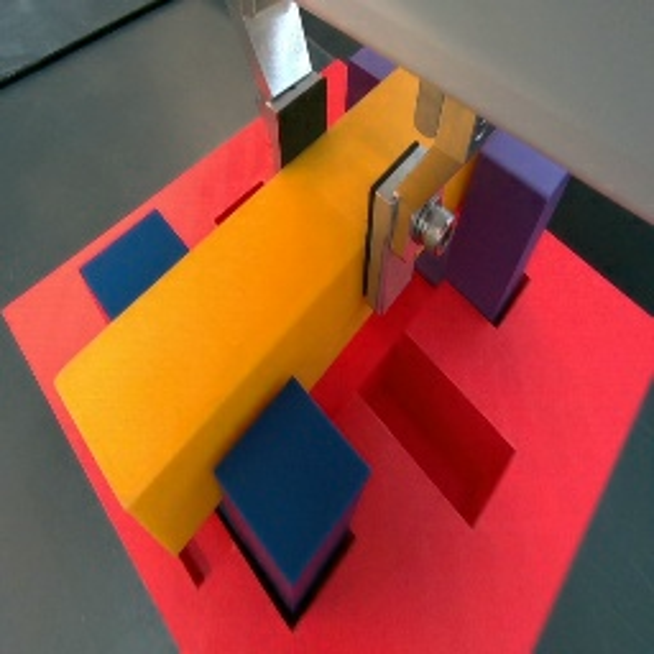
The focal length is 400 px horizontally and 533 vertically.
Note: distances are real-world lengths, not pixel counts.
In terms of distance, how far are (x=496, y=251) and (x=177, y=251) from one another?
13.0 centimetres

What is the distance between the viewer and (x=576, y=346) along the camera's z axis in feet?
0.624

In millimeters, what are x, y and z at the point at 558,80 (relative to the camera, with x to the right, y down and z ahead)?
(31, -24, 51)

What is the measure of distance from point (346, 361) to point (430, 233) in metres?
0.096

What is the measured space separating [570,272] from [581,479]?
8.6cm

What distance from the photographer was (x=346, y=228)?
124mm

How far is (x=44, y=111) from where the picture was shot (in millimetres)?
319

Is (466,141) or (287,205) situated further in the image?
(287,205)

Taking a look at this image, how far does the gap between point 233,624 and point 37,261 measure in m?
0.227

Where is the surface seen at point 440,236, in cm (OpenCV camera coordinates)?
(3.1, -1.8, 10.3)

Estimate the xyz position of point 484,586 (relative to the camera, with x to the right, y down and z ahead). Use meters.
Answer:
(0.061, 0.072, 0.146)

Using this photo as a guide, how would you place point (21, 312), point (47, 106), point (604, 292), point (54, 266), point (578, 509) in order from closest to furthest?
1. point (578, 509)
2. point (21, 312)
3. point (604, 292)
4. point (54, 266)
5. point (47, 106)

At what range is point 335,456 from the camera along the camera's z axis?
10.3cm

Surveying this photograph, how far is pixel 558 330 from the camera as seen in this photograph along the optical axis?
193 millimetres

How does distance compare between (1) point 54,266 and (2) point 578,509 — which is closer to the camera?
(2) point 578,509

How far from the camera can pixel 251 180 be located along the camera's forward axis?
22.5cm

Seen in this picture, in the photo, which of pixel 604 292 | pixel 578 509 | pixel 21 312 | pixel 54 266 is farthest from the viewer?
pixel 54 266

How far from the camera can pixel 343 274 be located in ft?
0.390

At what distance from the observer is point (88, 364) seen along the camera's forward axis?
0.323 feet

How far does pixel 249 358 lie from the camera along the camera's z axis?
0.332 ft

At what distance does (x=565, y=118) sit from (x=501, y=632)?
13.9 cm

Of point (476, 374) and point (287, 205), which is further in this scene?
point (476, 374)

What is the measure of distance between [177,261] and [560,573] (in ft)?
0.533
